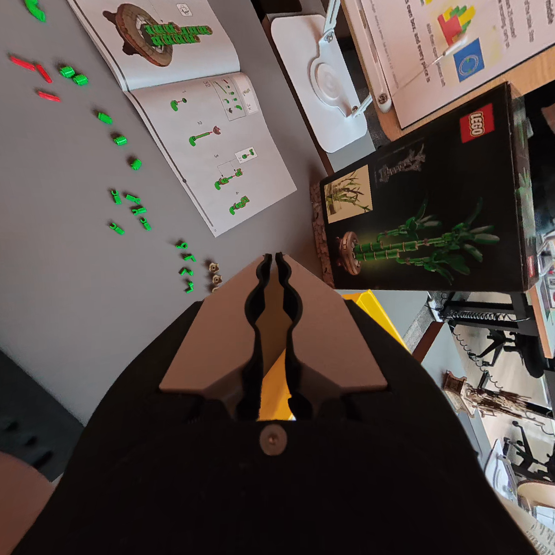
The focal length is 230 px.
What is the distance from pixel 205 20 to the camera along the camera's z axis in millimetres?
322

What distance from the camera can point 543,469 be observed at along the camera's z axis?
293.8 cm

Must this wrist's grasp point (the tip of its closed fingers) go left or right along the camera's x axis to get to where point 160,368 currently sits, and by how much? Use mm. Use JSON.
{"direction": "left", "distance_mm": 33}

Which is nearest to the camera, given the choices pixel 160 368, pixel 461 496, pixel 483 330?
pixel 461 496

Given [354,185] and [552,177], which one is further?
[552,177]

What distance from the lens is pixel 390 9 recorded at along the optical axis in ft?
0.914

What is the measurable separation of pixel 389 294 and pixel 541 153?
1.297 metres

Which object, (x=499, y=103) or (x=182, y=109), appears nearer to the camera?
(x=499, y=103)

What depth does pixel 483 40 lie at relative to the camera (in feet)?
0.853

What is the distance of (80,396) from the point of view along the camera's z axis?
0.807ft

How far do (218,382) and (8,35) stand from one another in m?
0.390

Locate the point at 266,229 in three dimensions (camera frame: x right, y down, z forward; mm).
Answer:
(-18, -76, 373)

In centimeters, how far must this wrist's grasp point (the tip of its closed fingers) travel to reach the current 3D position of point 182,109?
28.2

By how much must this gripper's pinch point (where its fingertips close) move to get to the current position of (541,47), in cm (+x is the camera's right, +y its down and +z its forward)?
(27.7, -22.7, 9.0)

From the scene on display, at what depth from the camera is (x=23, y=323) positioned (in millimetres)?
225

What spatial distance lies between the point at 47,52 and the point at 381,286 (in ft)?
1.540

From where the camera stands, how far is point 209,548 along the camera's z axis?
0.037 meters

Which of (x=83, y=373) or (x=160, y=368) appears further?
(x=83, y=373)

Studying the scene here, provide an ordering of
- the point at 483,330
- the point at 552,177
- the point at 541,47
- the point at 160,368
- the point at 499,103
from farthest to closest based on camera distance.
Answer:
the point at 483,330
the point at 552,177
the point at 541,47
the point at 499,103
the point at 160,368

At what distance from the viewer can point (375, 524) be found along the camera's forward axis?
0.039 metres

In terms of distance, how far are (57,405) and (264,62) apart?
53.3cm

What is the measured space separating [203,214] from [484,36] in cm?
38.3

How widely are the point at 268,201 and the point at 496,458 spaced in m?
1.181

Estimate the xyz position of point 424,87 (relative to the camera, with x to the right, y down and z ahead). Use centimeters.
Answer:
(18.8, -24.3, 29.8)

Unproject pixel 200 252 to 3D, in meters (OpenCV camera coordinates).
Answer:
(-0.105, -0.034, 0.317)

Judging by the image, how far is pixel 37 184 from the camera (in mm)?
233

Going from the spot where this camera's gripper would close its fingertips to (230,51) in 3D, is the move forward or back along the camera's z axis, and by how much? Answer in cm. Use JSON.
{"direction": "forward", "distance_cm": 18.2}
